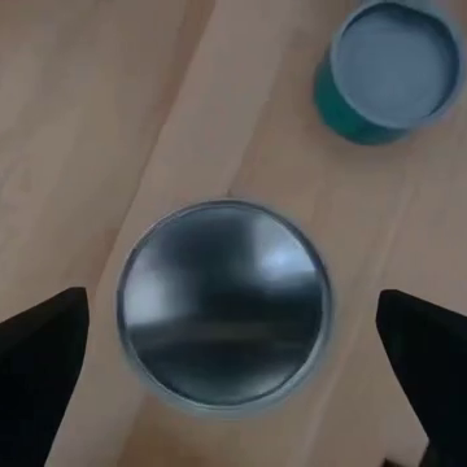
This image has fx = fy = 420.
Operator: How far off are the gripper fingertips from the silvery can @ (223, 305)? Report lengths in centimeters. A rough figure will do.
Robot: 2
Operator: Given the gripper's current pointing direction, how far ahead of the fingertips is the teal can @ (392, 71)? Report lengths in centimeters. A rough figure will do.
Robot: 13
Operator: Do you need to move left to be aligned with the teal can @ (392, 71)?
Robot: No
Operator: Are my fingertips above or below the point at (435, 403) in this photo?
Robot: Above
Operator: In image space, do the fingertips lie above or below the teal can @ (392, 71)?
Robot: Below
